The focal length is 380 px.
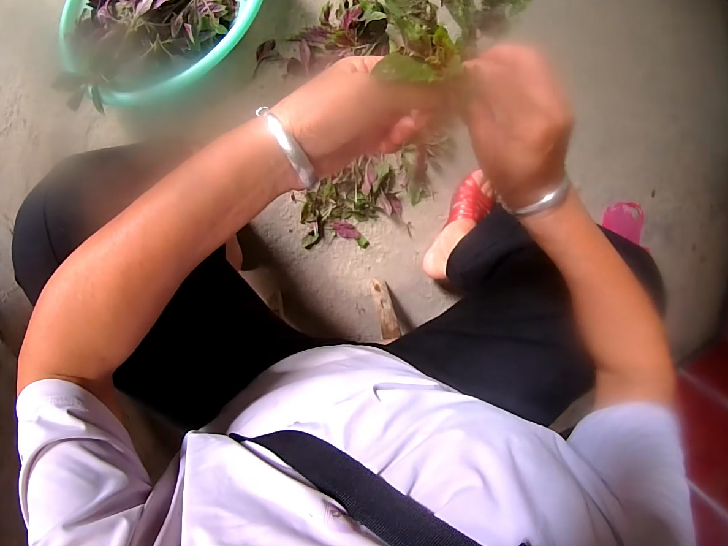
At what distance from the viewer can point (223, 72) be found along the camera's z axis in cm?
54.3

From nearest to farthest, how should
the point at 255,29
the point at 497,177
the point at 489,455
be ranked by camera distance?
the point at 489,455, the point at 497,177, the point at 255,29

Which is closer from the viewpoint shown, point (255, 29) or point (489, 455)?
point (489, 455)

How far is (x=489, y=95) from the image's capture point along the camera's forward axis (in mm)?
214

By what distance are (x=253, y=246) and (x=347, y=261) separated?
0.574 ft

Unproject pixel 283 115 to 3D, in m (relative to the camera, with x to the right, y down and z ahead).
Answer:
(-0.046, -0.086, 0.192)

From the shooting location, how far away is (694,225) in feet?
2.90

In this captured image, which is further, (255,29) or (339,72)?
(255,29)

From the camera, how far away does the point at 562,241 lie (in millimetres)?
249

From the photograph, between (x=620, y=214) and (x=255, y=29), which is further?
(x=620, y=214)

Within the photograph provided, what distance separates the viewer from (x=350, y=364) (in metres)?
0.33

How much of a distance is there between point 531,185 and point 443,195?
48.0 centimetres

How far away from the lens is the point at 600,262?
25.2 centimetres

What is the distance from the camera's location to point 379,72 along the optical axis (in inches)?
7.40

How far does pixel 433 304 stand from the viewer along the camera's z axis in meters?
0.75

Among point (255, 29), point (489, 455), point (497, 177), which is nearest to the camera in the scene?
point (489, 455)

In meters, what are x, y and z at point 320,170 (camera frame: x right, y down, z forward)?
(-0.027, -0.061, 0.220)

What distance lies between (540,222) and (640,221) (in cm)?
78.8

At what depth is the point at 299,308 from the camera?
70.9 cm

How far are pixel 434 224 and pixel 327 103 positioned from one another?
55.1 cm

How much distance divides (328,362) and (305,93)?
0.23m

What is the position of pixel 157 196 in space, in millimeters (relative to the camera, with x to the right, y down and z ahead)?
(-116, -42, 184)

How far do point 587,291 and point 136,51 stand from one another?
662 millimetres
